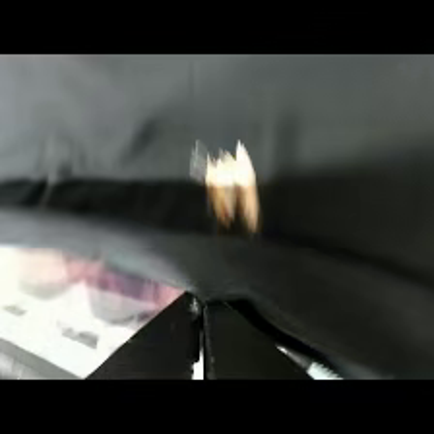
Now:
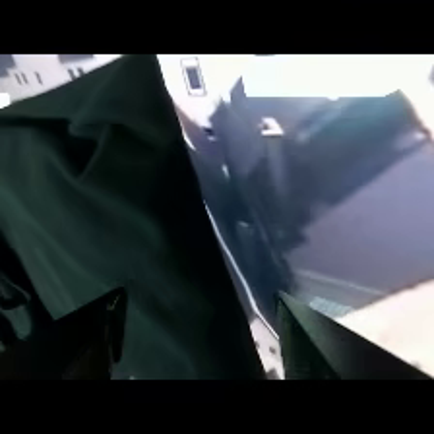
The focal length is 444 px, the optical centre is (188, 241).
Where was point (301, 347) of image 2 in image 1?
on the gripper
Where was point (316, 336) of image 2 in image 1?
on the gripper
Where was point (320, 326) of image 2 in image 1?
on the gripper
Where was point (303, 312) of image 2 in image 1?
on the gripper
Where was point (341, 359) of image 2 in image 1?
on the gripper
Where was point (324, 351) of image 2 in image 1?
on the gripper
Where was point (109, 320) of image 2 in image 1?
on the gripper
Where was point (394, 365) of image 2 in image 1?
on the gripper
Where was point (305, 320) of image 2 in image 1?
on the gripper
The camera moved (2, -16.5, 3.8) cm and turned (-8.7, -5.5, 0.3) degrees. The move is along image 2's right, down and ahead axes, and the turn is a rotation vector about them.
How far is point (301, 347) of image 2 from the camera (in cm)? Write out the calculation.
Match in image 1: it moves with the camera, so can't triangulate
Depth by eye ≈ 16.6 cm
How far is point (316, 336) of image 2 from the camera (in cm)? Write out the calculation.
Match in image 1: it moves with the camera, so can't triangulate
Depth by eye ≈ 15.0 cm
